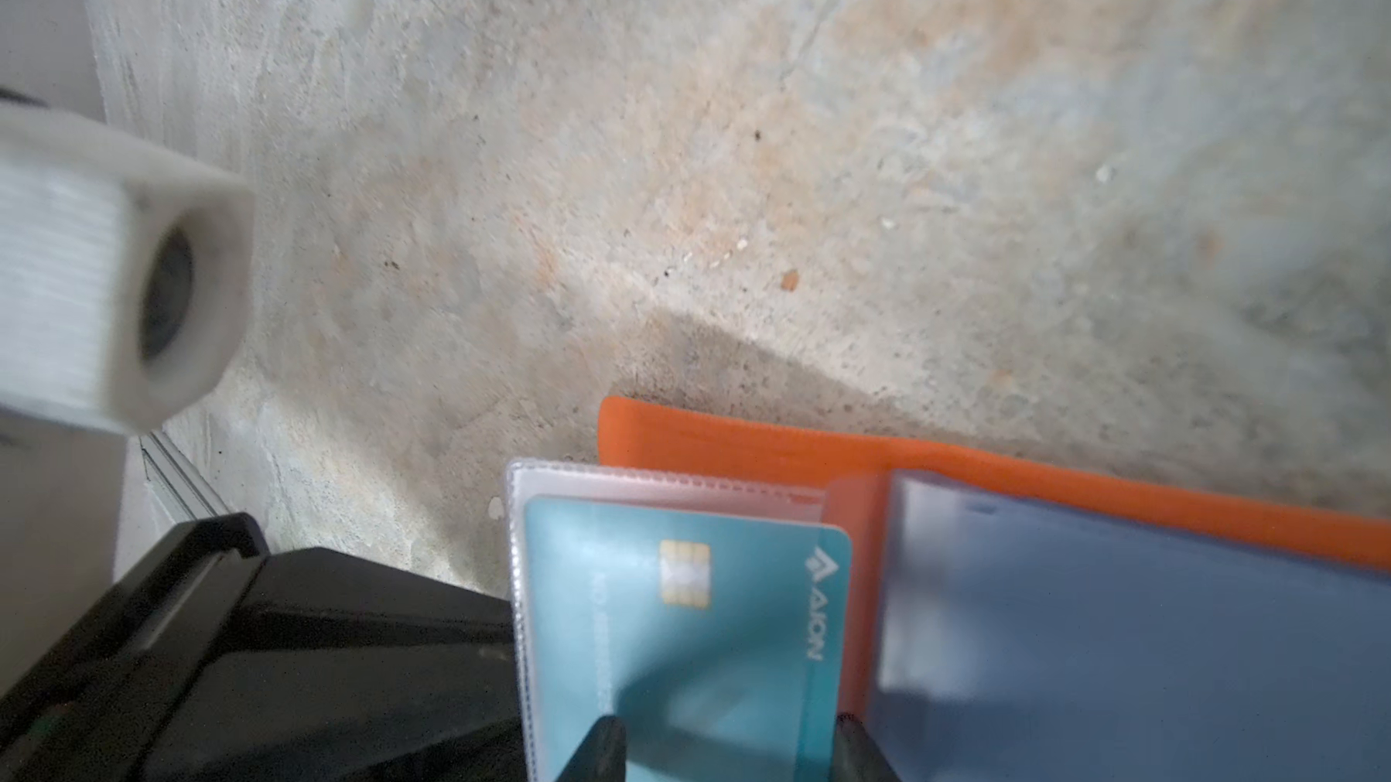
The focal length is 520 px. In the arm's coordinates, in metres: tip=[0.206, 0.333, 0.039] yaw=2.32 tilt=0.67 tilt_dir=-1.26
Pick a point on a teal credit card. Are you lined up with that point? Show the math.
Teal credit card: pixel (683, 613)
Going straight down, the gripper lands at: (711, 747)
Offset right in the image ≈ -0.002 m
Offset up in the image ≈ 0.027 m
Image right, in the arm's axes = (cos(yaw), sin(yaw)) = (cos(2.32), sin(2.32)) = (-0.681, 0.732)
Image up, in the arm's axes = (-sin(yaw), cos(yaw)) = (-0.732, -0.681)
Move = offset right * image right + offset up * image up = -0.002 * (-0.681, 0.732) + 0.027 * (-0.732, -0.681) = (-0.018, -0.020) m
Target = tip + move = (0.206, 0.333) + (-0.018, -0.020) = (0.188, 0.313) m
Distance to move = sqrt((-0.018)^2 + (-0.020)^2) = 0.027 m
Lined up (within 0.02 m)? 0.027 >= 0.02, so no
